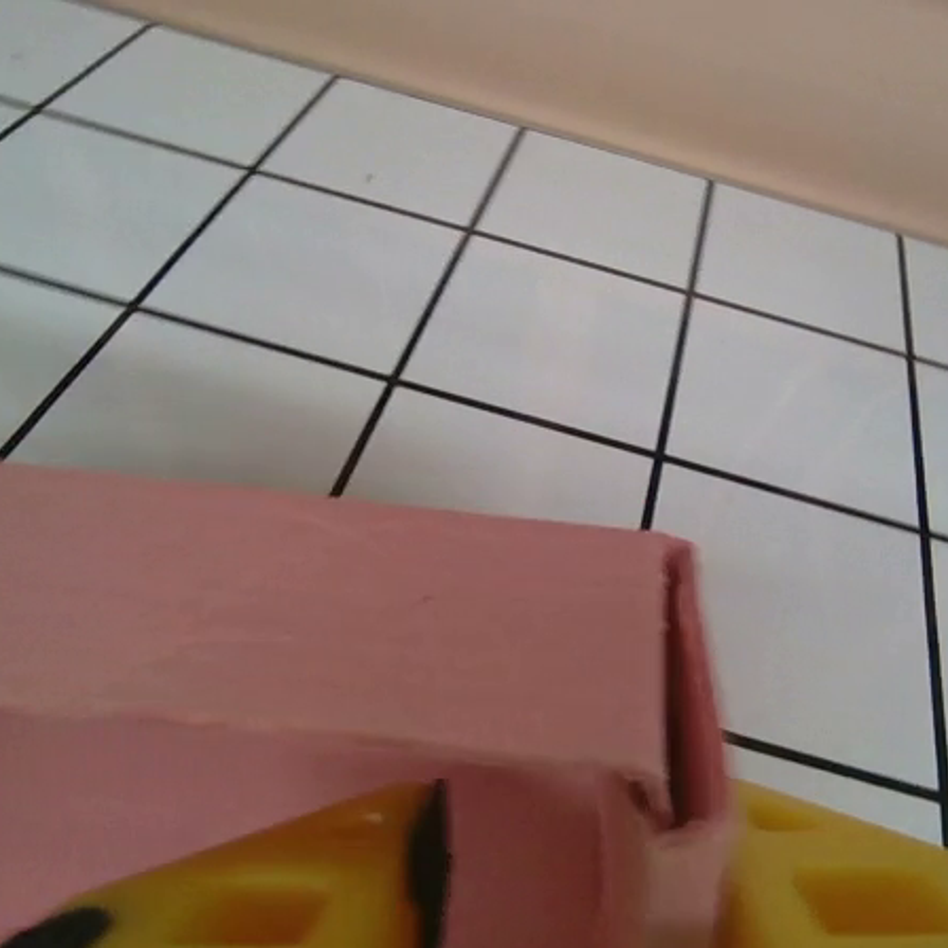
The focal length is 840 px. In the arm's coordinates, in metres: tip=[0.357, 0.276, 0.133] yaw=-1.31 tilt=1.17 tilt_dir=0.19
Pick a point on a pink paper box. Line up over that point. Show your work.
Pink paper box: at (128, 676)
Spot straight below the gripper: (561, 825)
Error right in the picture ≈ -0.043 m
Error up in the picture ≈ 0.003 m
Picture right, in the arm's axes = (cos(yaw), sin(yaw)) = (cos(-1.31), sin(-1.31)) = (0.258, -0.966)
Picture up, in the arm's axes = (-sin(yaw), cos(yaw)) = (0.966, 0.258)
Move = error right · picture right + error up · picture up = -0.043 · (0.258, -0.966) + 0.003 · (0.966, 0.258) = (-0.008, 0.042) m
Goal = tip + move = (0.357, 0.276) + (-0.008, 0.042) = (0.349, 0.318) m
Distance to move = √((-0.008)² + 0.042²) = 0.043 m
Lined up before moving (within 0.02 m)? 0.043 ≥ 0.02, so no
